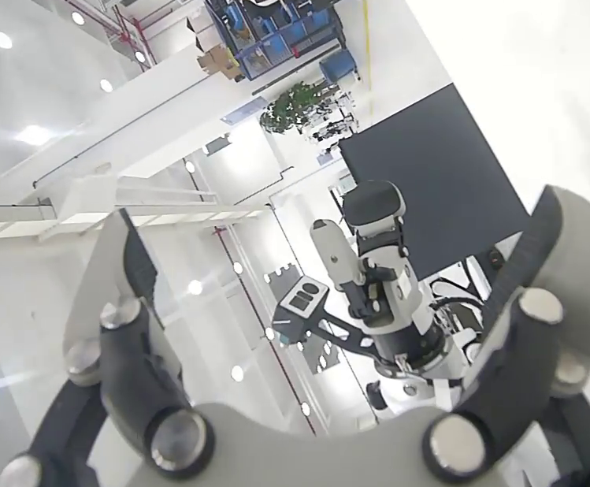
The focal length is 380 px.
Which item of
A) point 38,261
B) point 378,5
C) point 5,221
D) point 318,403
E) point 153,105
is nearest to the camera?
point 378,5

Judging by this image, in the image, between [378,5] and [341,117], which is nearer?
[378,5]

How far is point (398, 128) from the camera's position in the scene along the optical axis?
1689 millimetres

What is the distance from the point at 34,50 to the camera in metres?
4.973

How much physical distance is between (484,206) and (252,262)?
5822 mm

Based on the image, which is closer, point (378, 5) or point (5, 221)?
point (378, 5)

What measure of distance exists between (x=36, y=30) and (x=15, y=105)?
150.3cm

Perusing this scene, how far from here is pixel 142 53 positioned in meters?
6.470

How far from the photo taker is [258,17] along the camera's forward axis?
4247 mm

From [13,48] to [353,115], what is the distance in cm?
498.5

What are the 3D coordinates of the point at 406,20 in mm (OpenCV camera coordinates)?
(882, -1671, 2591)

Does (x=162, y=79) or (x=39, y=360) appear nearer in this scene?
(x=39, y=360)

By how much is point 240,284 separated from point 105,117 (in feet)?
12.113

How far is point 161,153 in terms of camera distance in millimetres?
5164

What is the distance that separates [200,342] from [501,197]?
5.124 meters

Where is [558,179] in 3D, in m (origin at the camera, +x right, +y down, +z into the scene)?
(0.330, -0.077, 0.433)

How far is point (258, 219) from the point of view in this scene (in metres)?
7.145

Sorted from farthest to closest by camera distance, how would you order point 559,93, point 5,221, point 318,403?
point 318,403 → point 5,221 → point 559,93

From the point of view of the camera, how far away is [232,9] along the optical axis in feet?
13.916

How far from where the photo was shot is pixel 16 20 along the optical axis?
4823mm

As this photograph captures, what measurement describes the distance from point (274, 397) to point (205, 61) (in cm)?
549.7

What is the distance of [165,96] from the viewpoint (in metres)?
4.934

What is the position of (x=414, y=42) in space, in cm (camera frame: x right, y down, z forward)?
(96.3, -152.4, 264.9)
